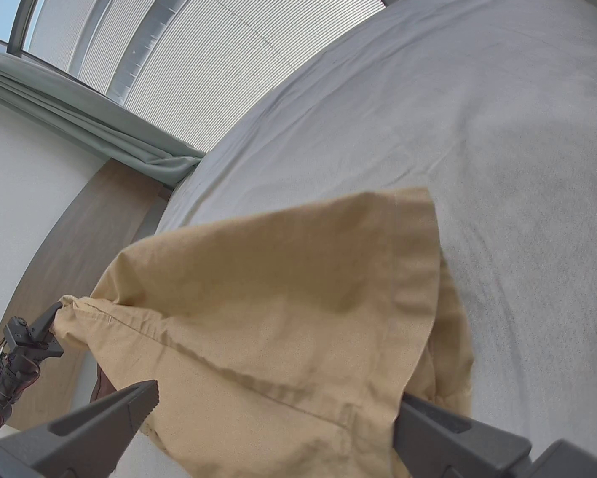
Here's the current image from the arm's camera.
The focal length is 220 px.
Checking: how far is the point at (x=196, y=257) from the point at (x=397, y=309) in meters? Roughly is fine. Format: JSON
Answer: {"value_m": 0.12}
i need the depth for the point at (x=397, y=309)
Report lengths in meters. Roughly is fine. Format: JSON
Answer: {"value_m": 0.09}
Depth to the point at (x=194, y=262), please. Report lengths in meters. Roughly is fine. Format: JSON
Answer: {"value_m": 0.14}
Could you check which is nearer to the camera, the point at (x=445, y=217) or the point at (x=273, y=457)? Format: JSON
Answer: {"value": "point at (x=273, y=457)"}
